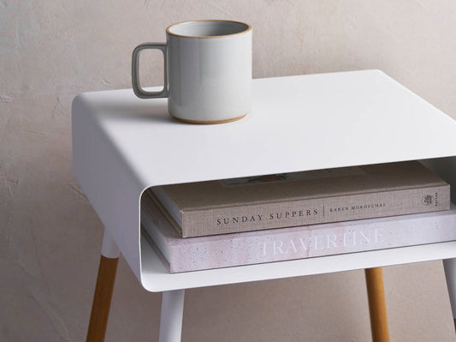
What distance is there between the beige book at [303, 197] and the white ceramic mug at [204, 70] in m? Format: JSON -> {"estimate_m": 0.17}
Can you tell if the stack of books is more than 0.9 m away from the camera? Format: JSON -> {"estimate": true}
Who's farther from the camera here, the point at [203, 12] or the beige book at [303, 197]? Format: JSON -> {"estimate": "point at [203, 12]"}
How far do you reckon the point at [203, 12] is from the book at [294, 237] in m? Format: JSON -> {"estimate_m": 0.43}
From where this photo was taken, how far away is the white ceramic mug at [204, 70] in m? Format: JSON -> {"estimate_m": 1.27}
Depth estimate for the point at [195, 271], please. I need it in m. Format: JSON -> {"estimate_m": 1.20}
